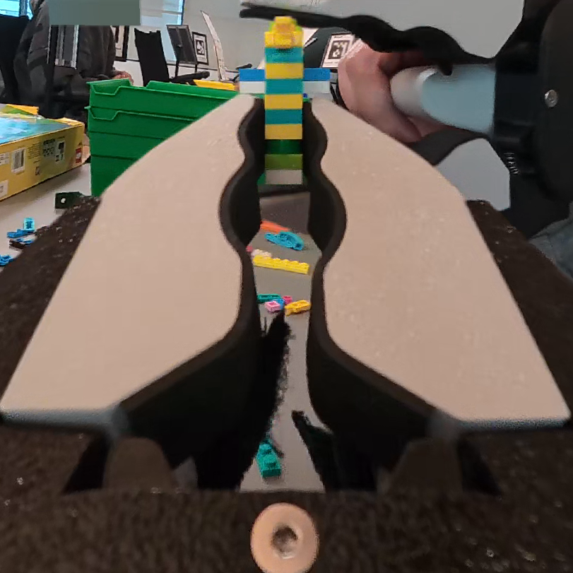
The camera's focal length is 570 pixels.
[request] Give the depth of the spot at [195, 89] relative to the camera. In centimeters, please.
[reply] 71.3 centimetres
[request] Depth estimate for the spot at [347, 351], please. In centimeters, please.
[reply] 7.5 centimetres
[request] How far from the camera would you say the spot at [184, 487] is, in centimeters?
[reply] 22.9 centimetres
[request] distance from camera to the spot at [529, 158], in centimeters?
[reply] 19.0 centimetres
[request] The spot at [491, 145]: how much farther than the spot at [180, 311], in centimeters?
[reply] 9.9 centimetres
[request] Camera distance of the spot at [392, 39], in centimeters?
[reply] 15.6 centimetres
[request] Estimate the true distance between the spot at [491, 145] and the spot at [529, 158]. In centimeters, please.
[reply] 2.1 centimetres
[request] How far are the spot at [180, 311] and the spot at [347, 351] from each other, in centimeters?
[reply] 2.2 centimetres
